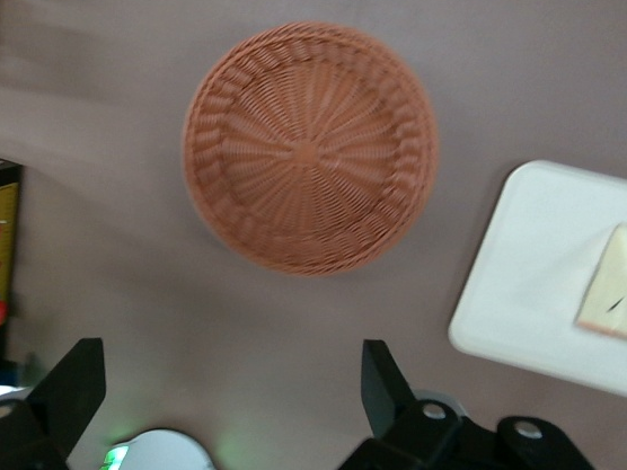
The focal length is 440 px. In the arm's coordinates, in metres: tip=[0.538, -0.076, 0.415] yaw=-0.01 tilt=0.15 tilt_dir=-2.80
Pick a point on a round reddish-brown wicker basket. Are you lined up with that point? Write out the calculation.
Round reddish-brown wicker basket: at (309, 134)
Where the gripper would land: (303, 177)
Offset right in the picture ≈ 0.007 m
Offset up in the picture ≈ 0.054 m
Picture right, in the arm's axes = (cos(yaw), sin(yaw)) = (cos(-0.01), sin(-0.01)) = (1.000, -0.010)
Picture up, in the arm's axes = (-sin(yaw), cos(yaw)) = (0.010, 1.000)
Move = offset right · picture right + offset up · picture up = 0.007 · (1.000, -0.010) + 0.054 · (0.010, 1.000) = (0.008, 0.054) m
Target = tip + move = (0.538, -0.076) + (0.008, 0.054) = (0.546, -0.022) m
Distance to move = √(0.008² + 0.054²) = 0.055 m
Lined up (within 0.02 m)? 0.055 ≥ 0.02, so no
